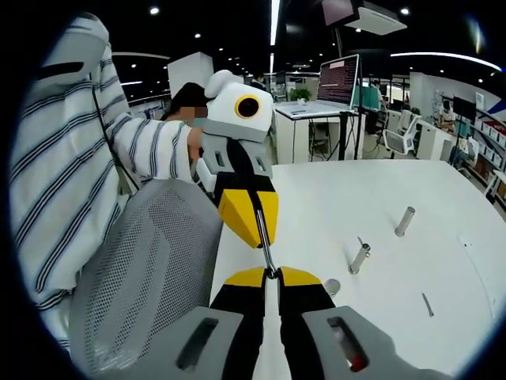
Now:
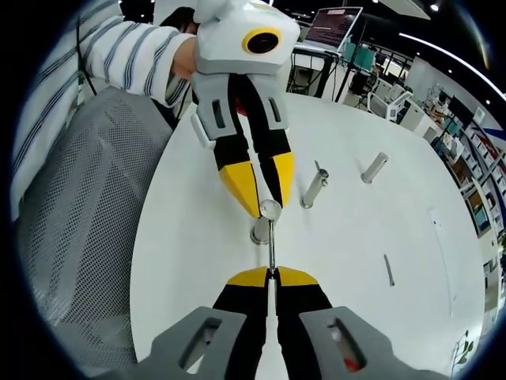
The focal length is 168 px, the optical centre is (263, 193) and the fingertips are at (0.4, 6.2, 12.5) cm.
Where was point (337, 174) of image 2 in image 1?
[376, 238]
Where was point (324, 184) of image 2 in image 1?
[367, 255]
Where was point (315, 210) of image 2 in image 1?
[362, 274]
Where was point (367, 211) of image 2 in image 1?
[403, 262]
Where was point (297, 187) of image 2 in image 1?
[345, 258]
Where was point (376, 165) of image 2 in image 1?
[406, 218]
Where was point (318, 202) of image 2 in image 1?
[363, 267]
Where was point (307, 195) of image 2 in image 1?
[354, 263]
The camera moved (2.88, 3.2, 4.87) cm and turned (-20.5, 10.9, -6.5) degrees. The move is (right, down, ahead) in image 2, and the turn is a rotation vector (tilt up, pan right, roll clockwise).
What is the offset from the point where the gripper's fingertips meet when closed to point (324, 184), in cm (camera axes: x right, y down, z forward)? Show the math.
Same point in image 1: (367, 255)
Lens distortion: too large to triangulate
Depth ≈ 17.8 cm
Right of the camera ≈ 6.8 cm
Down from the camera ≈ -1.1 cm
Offset = (right, down, depth) − fingertips = (6.8, -1.1, 17.8) − (0.4, 6.2, 12.5) = (6.4, -7.3, 5.3) cm
Is that point where the fingertips would close? no
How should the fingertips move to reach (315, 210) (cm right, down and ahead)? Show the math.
Same point in image 1: (362, 274)
Lens distortion: too large to triangulate
Depth ≈ 22.5 cm
Right of the camera ≈ 7.2 cm
Down from the camera ≈ 2.3 cm
Offset = (right, down, depth) − fingertips = (7.2, 2.3, 22.5) − (0.4, 6.2, 12.5) = (6.8, -3.9, 10.0) cm
Is that point where the fingertips would close? no
